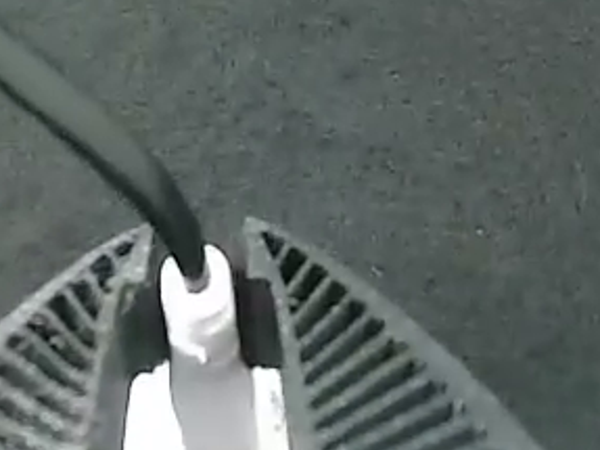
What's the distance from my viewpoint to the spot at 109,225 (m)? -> 0.182 meters
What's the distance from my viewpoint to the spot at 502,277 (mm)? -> 172 millimeters
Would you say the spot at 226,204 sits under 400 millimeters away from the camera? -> yes
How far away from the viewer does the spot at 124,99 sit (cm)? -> 19.9 centimeters
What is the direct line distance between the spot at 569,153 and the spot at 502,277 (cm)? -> 3.1 centimeters
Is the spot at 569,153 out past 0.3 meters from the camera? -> no
